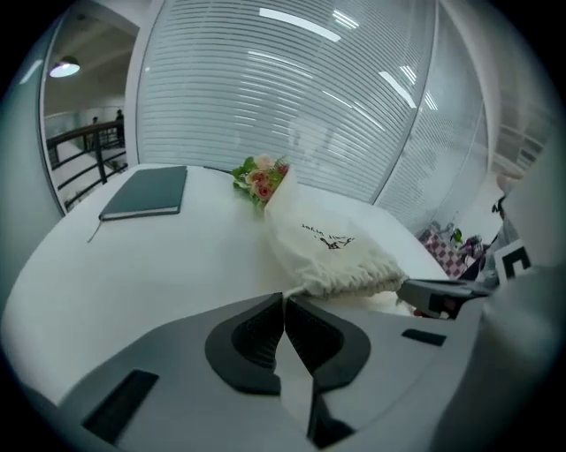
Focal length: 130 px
> Distance of pixel (x=263, y=196) from the lens? (in centimeters) Reply in plain English.
27.0 cm.
> From where this photo was taken, how far away is pixel (x=212, y=179)? (in centimeters) Reply in plain English.
Looks like 31.8 cm.
> So which is further, pixel (x=280, y=169) or pixel (x=217, y=220)? Reply in plain English.
Looks like pixel (x=280, y=169).
